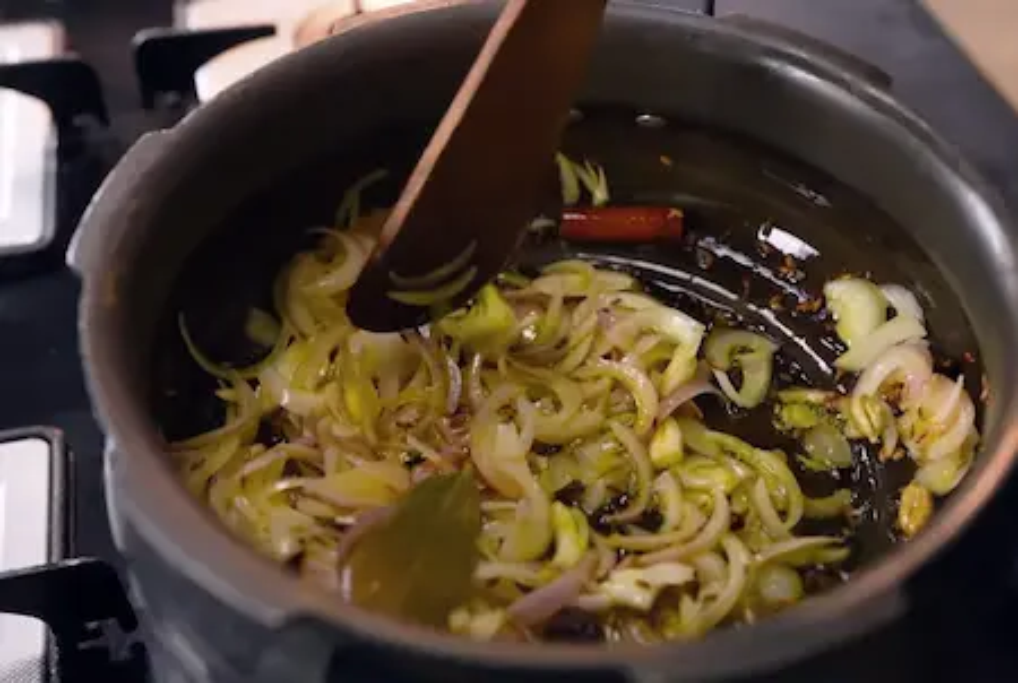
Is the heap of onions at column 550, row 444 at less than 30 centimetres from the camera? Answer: no
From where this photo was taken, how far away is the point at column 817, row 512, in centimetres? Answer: 48.8 centimetres
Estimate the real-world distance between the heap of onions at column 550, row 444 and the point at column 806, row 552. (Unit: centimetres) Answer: 6.4 centimetres
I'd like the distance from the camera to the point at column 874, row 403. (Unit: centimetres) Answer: 50.4 centimetres
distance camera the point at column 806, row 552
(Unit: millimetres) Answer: 473 millimetres
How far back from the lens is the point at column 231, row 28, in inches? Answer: 23.0 inches
